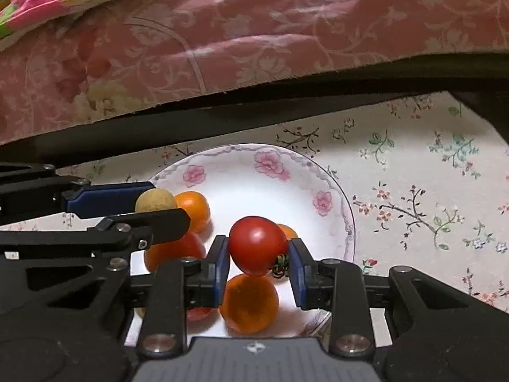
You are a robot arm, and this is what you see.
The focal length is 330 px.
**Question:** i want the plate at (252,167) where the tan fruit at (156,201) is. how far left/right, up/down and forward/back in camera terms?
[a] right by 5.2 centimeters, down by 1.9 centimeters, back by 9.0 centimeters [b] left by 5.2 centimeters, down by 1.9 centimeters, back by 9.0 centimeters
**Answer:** b

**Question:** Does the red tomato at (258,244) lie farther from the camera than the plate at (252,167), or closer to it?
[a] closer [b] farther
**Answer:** a

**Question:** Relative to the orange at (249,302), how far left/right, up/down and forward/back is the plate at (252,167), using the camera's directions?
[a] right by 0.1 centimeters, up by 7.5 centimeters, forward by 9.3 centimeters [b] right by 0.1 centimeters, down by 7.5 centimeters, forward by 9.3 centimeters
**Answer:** a

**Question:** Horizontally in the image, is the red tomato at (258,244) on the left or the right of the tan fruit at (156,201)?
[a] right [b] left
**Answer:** a

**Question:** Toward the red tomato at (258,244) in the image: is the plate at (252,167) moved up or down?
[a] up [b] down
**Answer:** b

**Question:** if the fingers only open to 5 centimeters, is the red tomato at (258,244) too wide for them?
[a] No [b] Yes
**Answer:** a

